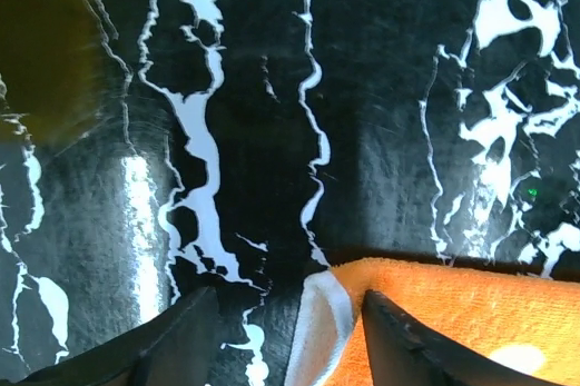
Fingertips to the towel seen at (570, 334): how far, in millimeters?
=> 108 millimeters
